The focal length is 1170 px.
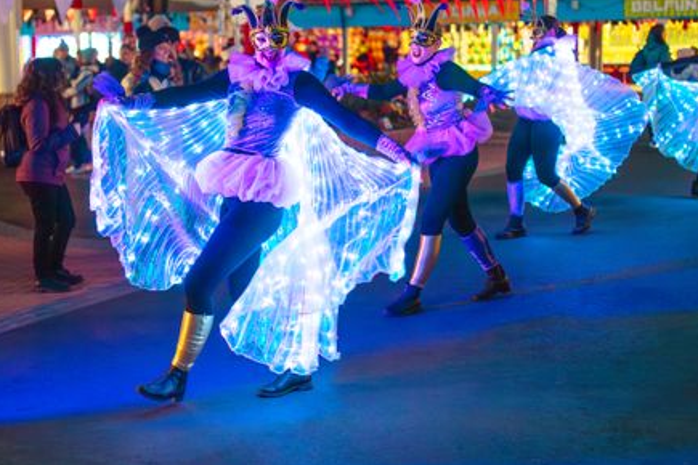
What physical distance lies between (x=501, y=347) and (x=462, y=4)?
2837cm

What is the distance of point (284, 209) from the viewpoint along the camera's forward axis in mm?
6064

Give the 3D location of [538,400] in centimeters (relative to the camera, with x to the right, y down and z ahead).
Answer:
(95, 85, 605)

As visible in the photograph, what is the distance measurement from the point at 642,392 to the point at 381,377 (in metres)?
1.37

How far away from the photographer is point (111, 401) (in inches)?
239

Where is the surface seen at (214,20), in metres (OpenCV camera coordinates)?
(-4.31, -6.81, 36.96)

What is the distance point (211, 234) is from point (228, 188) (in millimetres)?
687

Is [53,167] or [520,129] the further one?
[520,129]

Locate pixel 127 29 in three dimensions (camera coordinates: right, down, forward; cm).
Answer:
(-501, -460, 2603)

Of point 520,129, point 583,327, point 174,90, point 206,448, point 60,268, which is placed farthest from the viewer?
point 520,129

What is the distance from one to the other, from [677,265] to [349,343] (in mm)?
3584

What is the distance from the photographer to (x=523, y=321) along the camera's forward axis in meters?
7.82

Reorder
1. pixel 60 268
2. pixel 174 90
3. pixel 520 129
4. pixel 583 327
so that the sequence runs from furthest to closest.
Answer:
pixel 520 129
pixel 60 268
pixel 583 327
pixel 174 90

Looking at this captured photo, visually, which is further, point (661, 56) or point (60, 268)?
point (661, 56)

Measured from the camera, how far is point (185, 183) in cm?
683

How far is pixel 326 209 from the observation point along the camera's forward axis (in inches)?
250

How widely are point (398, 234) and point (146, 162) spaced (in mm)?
1562

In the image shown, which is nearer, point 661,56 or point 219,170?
point 219,170

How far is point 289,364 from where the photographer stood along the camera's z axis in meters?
6.03

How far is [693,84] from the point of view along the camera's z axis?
13378 millimetres

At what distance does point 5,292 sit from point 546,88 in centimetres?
502

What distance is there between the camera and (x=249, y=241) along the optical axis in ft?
19.5

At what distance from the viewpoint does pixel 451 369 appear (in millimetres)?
6642
